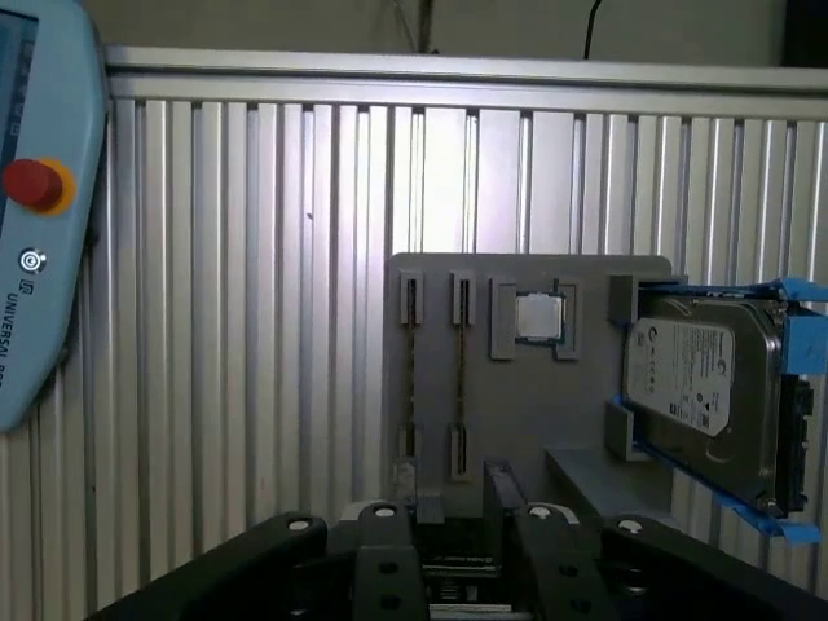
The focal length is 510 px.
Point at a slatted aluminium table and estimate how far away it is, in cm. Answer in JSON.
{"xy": [260, 325], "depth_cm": 37.3}
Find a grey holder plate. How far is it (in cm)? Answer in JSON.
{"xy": [519, 427], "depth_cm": 37.4}
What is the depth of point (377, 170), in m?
0.37
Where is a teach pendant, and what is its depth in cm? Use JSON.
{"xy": [39, 196], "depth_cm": 31.4}
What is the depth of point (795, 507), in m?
0.23
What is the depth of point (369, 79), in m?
0.37
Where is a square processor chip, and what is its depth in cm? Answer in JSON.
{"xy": [537, 315], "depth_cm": 36.2}
